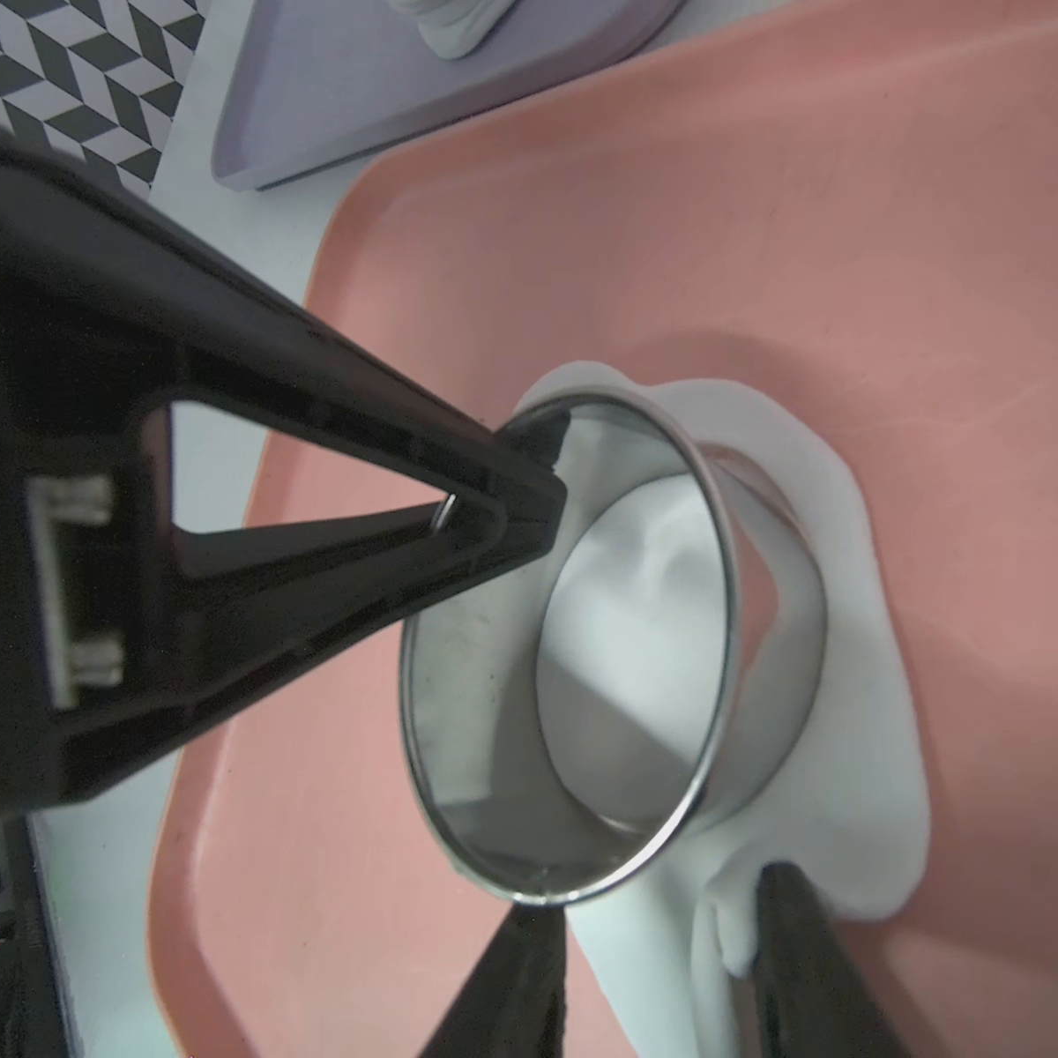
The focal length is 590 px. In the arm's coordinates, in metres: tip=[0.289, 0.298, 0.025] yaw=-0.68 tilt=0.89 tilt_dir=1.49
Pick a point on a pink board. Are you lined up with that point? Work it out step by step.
Pink board: pixel (1046, 236)
Where the gripper would land, going straight down: (671, 876)
Gap right in the image ≈ 0.064 m
Gap up in the image ≈ 0.092 m
Image right, in the arm's axes = (cos(yaw), sin(yaw)) = (cos(-0.68), sin(-0.68)) = (0.778, -0.629)
Image up, in the arm's axes = (-sin(yaw), cos(yaw)) = (0.629, 0.778)
Move = gap right × image right + gap up × image up = 0.064 × (0.778, -0.629) + 0.092 × (0.629, 0.778) = (0.108, 0.031) m
Target = tip + move = (0.289, 0.298) + (0.108, 0.031) = (0.397, 0.329) m
Length of the move = √(0.108² + 0.031²) = 0.112 m
Lined up (within 0.02 m)? 0.112 ≥ 0.02, so no
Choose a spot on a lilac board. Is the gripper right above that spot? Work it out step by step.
Lilac board: pixel (341, 85)
Where the gripper would land, going straight down: (671, 876)
Gap right in the image ≈ -0.149 m
Gap up in the image ≈ 0.256 m
Image right, in the arm's axes = (cos(yaw), sin(yaw)) = (cos(-0.68), sin(-0.68)) = (0.778, -0.629)
Image up, in the arm's axes = (-sin(yaw), cos(yaw)) = (0.629, 0.778)
Move = gap right × image right + gap up × image up = -0.149 × (0.778, -0.629) + 0.256 × (0.629, 0.778) = (0.045, 0.293) m
Target = tip + move = (0.289, 0.298) + (0.045, 0.293) = (0.334, 0.591) m
Length of the move = √(0.045² + 0.293²) = 0.296 m
Lined up (within 0.02 m)? 0.296 ≥ 0.02, so no
